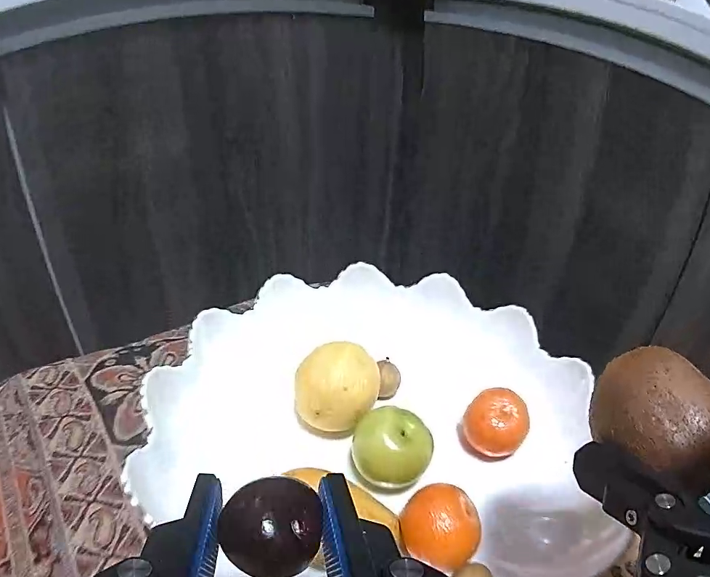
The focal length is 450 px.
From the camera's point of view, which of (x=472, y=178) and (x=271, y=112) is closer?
(x=271, y=112)

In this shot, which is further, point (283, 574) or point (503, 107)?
point (503, 107)

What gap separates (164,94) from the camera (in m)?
0.362

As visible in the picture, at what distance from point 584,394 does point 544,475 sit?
59 mm

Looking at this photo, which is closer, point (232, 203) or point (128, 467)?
point (128, 467)

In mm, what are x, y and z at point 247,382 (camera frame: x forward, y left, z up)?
(281, 70, -61)

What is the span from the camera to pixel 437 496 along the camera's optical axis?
0.207 meters

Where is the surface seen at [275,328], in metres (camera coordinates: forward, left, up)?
(0.306, 0.055, -0.028)

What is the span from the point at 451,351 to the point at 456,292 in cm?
4.4

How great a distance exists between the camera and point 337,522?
91 mm

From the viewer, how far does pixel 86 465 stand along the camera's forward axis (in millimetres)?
239

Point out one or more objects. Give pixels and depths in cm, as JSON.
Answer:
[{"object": "dark wood-grain cabinet fronts", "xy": [202, 171], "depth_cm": 42.7}, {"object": "pale yellow round fruit", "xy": [337, 387], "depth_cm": 25.7}, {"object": "green apple", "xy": [393, 447], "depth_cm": 23.3}, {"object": "small dark purple plum", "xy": [271, 528], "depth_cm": 9.1}]

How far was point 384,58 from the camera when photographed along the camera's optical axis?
1.653ft

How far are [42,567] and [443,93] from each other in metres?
0.581

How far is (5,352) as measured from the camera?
351 millimetres

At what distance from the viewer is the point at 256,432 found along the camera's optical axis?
0.266 metres

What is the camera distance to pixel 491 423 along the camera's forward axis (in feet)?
0.865

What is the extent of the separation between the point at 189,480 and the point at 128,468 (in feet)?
0.139
